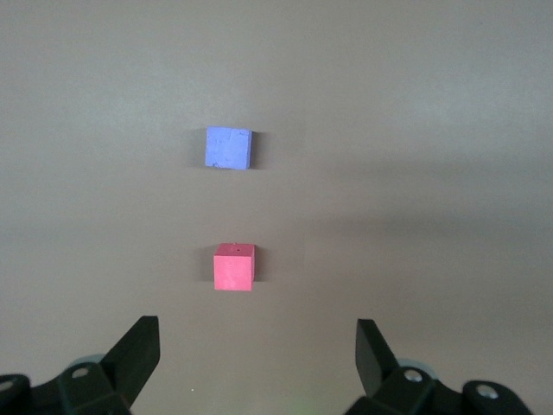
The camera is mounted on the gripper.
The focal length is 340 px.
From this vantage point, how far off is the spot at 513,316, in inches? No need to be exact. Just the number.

24

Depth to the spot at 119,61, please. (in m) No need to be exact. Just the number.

0.52

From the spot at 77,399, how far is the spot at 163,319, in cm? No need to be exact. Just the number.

57

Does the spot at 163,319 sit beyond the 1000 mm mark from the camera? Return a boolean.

False

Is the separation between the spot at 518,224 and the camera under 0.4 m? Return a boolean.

False

